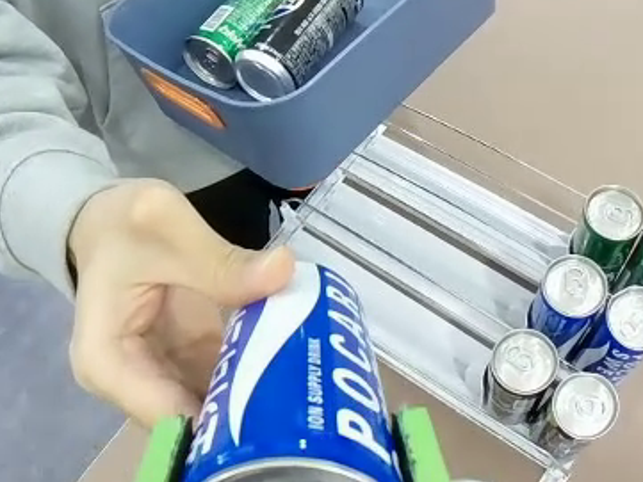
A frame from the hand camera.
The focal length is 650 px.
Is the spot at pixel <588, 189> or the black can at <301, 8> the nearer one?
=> the black can at <301, 8>
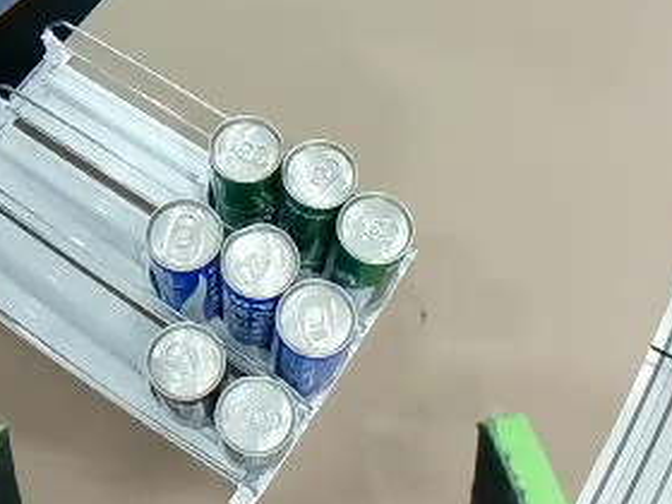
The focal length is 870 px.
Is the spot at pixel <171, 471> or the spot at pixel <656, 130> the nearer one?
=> the spot at pixel <171, 471>
